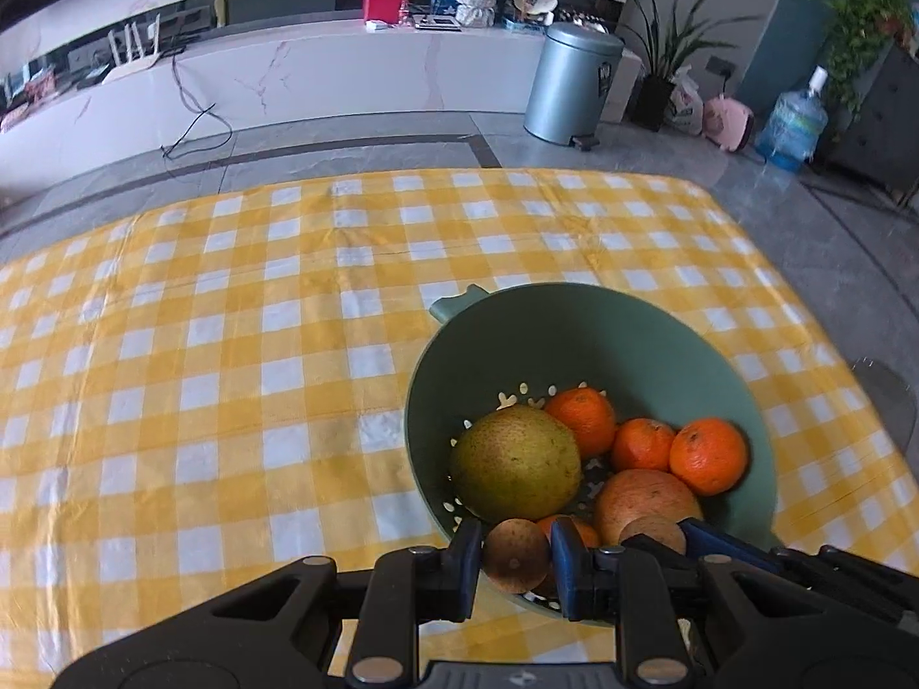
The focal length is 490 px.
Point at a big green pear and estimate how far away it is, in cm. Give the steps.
Position in the image: (516, 462)
Opposite edges: (454, 486), (577, 445)
Span in pixels = sqrt((577 - 454)^2 + (486 - 445)^2) = 130 px
Real span: about 6.7 cm
Distance = focal length * real span / span in pixels = 490 * 6.7 / 130 = 25.3 cm
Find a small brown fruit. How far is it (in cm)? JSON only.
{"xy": [516, 556], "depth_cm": 13.5}
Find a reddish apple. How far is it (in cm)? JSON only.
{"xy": [640, 501], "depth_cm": 24.0}
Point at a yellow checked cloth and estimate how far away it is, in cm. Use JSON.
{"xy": [228, 371], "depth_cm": 29.3}
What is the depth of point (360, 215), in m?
0.405
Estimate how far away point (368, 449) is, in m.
0.286
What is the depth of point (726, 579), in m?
0.086
